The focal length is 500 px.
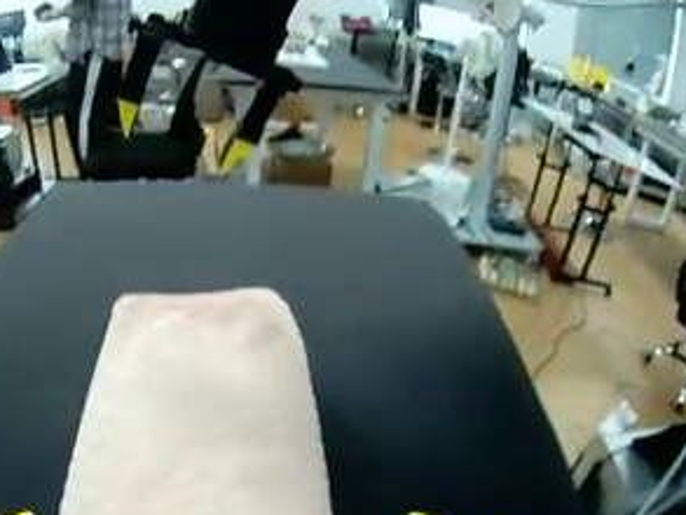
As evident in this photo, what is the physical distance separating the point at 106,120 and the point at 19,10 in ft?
8.95

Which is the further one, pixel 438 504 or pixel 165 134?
pixel 165 134

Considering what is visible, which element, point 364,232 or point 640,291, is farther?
point 640,291

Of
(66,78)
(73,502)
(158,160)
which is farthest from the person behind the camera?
(66,78)

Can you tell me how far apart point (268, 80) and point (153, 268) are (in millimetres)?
303

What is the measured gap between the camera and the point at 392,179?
2751 mm

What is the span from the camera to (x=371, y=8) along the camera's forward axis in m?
4.13

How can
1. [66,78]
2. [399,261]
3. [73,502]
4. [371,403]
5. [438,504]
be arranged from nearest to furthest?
[73,502] → [438,504] → [371,403] → [399,261] → [66,78]

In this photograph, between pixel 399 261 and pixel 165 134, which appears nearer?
pixel 399 261

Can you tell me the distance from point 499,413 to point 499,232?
2.00 metres

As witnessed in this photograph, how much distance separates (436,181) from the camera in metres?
2.81

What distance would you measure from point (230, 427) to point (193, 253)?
12.44 inches

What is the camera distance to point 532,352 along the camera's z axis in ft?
5.86

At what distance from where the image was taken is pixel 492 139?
2.31m

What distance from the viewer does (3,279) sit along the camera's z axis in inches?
19.96

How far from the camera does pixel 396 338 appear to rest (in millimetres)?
532

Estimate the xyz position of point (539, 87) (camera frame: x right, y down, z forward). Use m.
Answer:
(2.014, -1.697, 4.474)

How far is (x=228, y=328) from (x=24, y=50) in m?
4.22

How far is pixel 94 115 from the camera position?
2034mm

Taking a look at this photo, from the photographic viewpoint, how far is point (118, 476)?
294 millimetres

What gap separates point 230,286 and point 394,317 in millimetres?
191

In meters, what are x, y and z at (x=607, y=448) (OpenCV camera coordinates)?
(0.674, 0.416, 1.028)

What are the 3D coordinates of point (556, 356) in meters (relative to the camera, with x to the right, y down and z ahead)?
(0.846, 0.345, 1.788)
